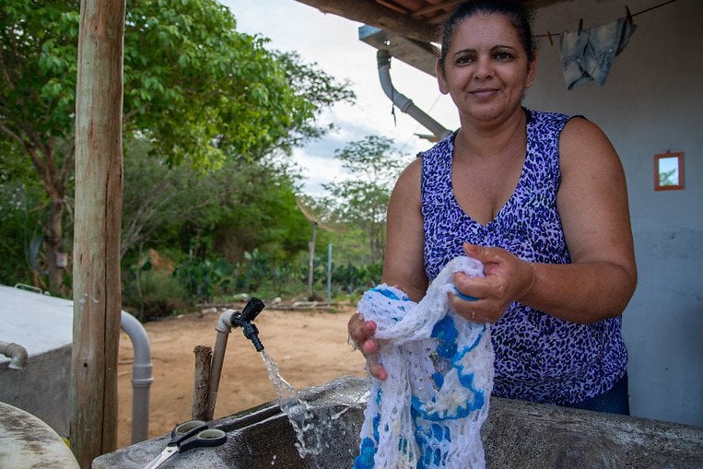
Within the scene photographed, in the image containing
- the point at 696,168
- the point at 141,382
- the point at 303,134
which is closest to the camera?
the point at 141,382

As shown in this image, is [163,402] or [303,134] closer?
[163,402]

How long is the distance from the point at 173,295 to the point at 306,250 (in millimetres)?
8412

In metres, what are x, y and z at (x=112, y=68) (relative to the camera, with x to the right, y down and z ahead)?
(-0.99, -0.69, 2.20)

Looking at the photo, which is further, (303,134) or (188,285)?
(303,134)

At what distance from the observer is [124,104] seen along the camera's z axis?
6717mm

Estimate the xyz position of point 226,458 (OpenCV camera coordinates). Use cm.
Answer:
(-32, 57, 135)

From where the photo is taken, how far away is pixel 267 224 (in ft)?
56.6

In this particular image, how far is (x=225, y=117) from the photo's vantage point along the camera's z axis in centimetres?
807

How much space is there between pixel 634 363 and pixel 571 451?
2.61 m

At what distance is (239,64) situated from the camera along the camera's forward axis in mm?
7030

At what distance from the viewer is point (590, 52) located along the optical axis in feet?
11.2

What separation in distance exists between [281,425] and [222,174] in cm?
1284

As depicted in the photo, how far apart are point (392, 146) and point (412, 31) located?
1141 cm

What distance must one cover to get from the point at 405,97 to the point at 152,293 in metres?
6.99

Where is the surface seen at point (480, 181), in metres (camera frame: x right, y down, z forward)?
(0.38, -0.16, 1.57)

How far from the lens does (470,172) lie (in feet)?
5.26

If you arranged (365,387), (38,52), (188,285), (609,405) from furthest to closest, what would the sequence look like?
1. (188,285)
2. (38,52)
3. (365,387)
4. (609,405)

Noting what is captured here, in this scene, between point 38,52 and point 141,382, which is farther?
point 38,52

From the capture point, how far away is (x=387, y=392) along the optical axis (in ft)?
4.26

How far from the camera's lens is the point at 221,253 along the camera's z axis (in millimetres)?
15882

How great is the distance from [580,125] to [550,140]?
0.28ft

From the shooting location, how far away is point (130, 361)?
6842mm
